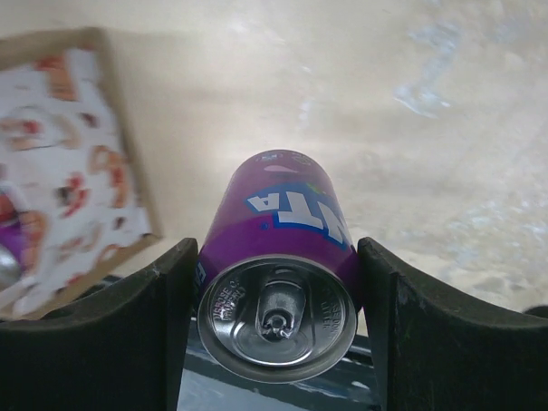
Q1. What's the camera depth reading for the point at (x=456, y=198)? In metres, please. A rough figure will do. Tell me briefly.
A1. Maybe 0.26 meters.

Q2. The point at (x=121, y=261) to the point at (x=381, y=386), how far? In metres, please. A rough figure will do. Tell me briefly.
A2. About 0.31 meters, straight-line.

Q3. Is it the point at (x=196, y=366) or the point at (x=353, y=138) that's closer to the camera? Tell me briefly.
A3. It's the point at (x=353, y=138).

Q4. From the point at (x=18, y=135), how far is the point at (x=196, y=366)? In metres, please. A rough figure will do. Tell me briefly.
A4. Around 0.39 meters, point to point.

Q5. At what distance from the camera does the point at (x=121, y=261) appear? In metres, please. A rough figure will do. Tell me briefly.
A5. I'd estimate 0.36 meters.

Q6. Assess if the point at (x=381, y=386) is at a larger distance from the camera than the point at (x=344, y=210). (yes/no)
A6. No

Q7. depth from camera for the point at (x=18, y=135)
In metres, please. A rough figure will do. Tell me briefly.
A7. I'd say 0.24 meters.

